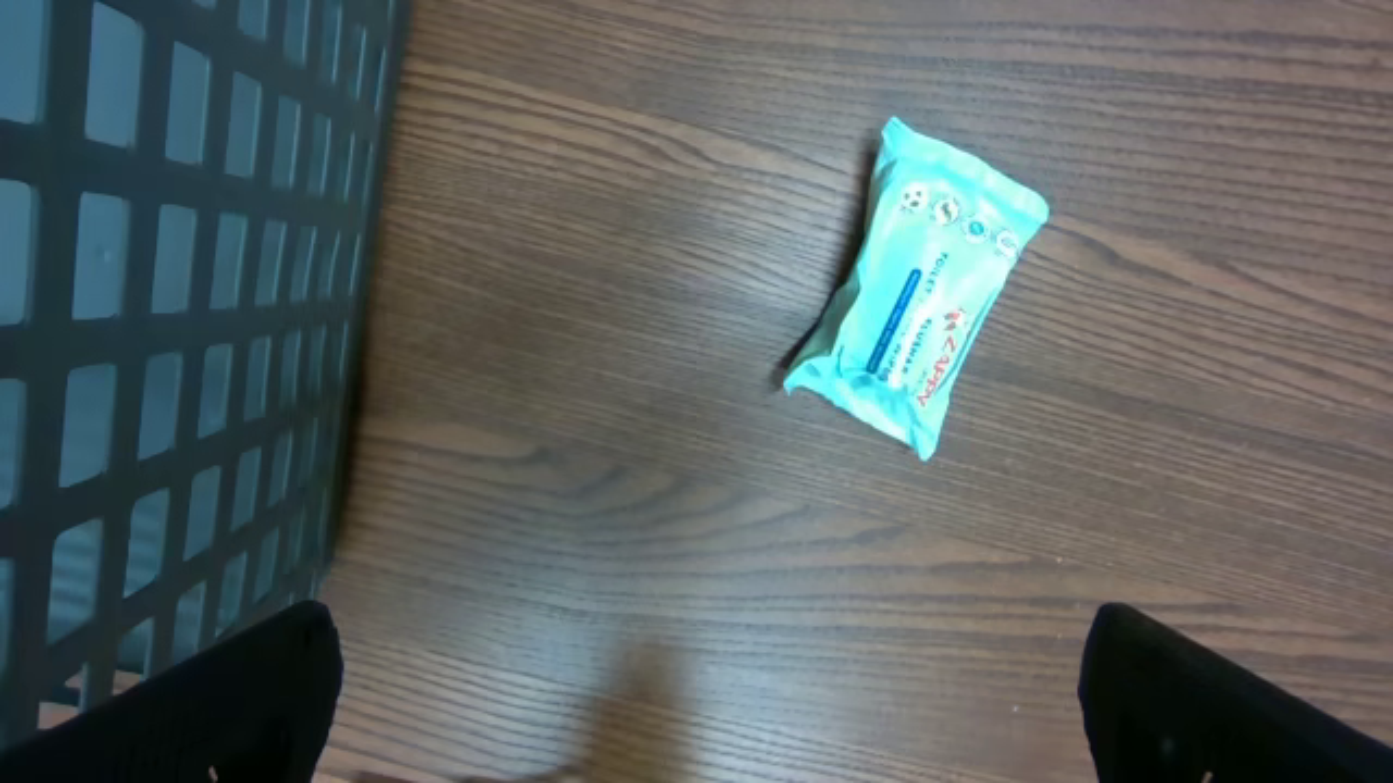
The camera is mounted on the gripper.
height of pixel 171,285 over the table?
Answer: 6.5 in
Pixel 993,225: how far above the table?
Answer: 1.1 in
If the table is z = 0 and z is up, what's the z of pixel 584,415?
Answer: 0.0 in
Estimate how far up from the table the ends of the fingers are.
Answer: 9.9 in
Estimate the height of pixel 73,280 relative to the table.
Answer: 7.7 in
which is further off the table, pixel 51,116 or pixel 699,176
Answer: Pixel 51,116
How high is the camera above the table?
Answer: 13.4 in
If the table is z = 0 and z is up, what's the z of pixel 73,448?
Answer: 7.6 in
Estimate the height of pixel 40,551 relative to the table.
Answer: 7.9 in
